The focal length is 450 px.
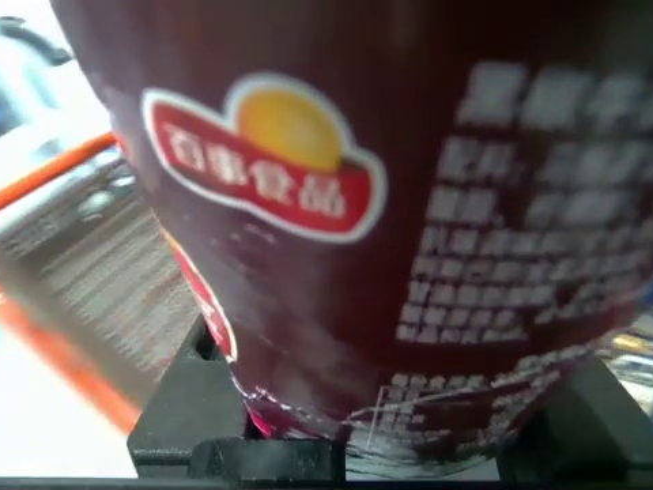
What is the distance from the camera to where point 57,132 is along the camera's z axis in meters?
1.364

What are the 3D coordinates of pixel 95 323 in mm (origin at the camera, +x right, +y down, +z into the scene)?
(-270, 91, 532)

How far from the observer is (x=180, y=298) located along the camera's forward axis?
550mm

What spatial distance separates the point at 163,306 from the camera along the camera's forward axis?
0.544m

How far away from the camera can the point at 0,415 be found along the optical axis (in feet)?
4.059

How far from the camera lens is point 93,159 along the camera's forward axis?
60.3 centimetres

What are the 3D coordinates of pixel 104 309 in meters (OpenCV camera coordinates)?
(-0.267, 0.077, 0.545)

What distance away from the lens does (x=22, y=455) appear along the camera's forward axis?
3.747 ft

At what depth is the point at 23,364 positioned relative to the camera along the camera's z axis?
4.283 ft

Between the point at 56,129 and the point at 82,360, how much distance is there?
1116 mm

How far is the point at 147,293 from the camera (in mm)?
556

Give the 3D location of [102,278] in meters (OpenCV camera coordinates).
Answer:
(-0.282, 0.042, 0.573)

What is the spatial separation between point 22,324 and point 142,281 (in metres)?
0.133

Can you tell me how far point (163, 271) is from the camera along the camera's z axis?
0.575m
